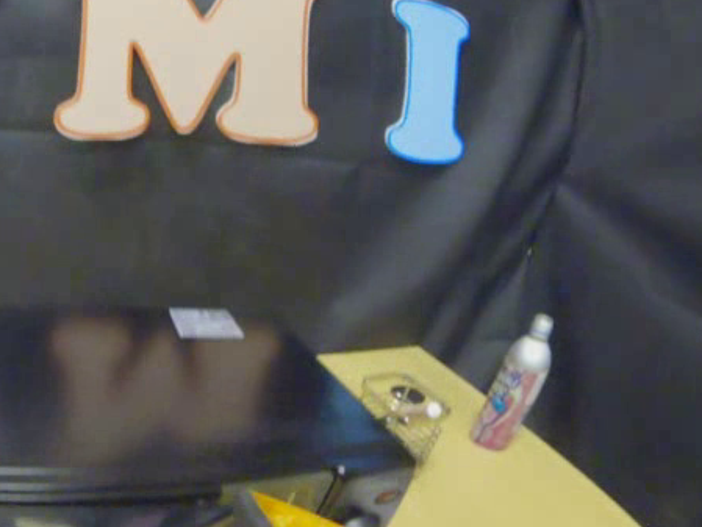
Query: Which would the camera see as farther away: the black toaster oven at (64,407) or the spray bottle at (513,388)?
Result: the spray bottle
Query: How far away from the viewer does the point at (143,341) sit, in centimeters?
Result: 29.3 centimeters
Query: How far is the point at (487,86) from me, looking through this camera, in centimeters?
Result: 81.7 centimeters
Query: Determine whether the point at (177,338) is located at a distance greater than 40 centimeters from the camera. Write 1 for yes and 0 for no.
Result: 0
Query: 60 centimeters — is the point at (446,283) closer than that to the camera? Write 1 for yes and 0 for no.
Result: 0
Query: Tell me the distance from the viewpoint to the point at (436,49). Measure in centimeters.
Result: 74.5 centimeters
